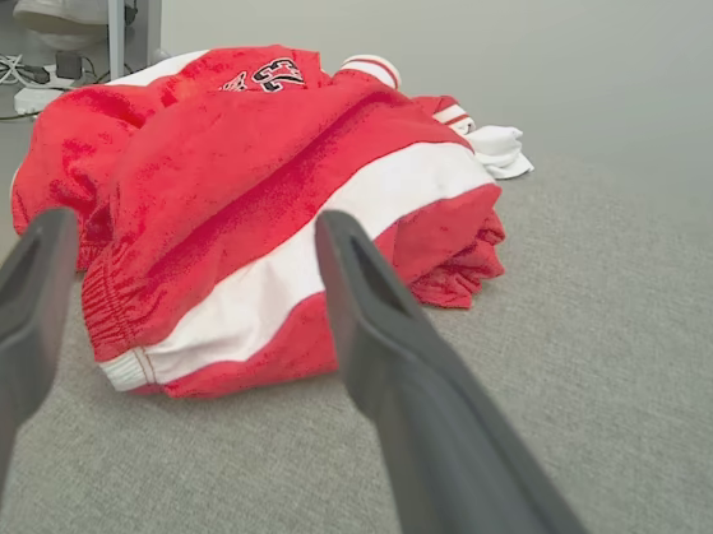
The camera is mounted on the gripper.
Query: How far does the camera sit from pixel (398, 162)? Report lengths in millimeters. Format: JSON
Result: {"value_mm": 320}
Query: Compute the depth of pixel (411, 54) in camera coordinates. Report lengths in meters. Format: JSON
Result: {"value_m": 0.830}
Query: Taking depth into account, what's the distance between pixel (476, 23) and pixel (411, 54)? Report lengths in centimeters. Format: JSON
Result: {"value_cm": 9.0}
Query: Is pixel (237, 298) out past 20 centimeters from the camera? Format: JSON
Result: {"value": true}
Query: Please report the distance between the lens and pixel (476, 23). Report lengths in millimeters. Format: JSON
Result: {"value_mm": 783}
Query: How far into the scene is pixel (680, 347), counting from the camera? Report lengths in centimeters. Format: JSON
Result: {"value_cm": 33.9}
